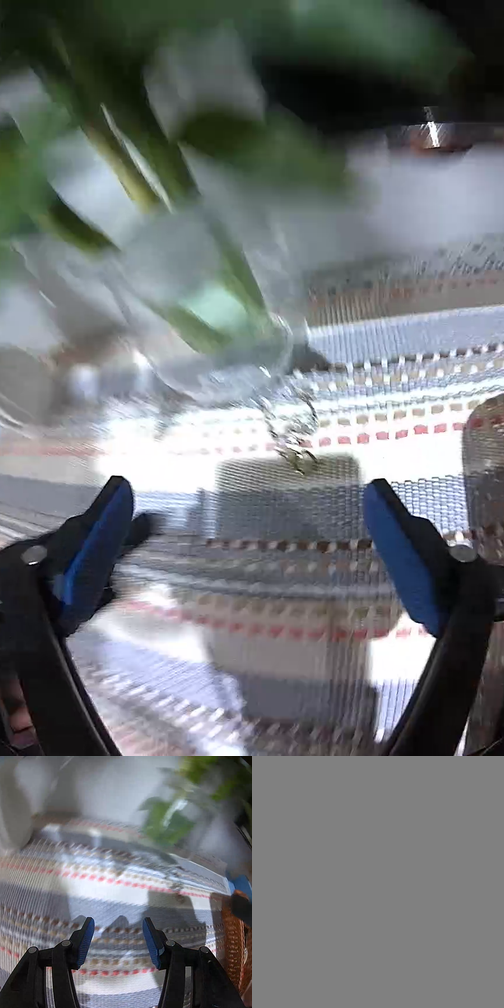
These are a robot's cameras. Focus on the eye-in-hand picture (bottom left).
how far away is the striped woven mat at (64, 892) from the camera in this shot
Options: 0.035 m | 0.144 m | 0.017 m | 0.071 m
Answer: 0.144 m
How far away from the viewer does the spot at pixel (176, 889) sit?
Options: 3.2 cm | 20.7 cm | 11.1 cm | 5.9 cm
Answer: 20.7 cm
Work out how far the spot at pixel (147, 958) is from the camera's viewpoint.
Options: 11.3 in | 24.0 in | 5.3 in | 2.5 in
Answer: 5.3 in
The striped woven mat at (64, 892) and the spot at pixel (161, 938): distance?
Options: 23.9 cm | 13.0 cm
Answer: 13.0 cm
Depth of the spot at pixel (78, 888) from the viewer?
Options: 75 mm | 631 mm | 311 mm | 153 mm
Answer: 153 mm
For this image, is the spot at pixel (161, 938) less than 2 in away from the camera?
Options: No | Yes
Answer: No
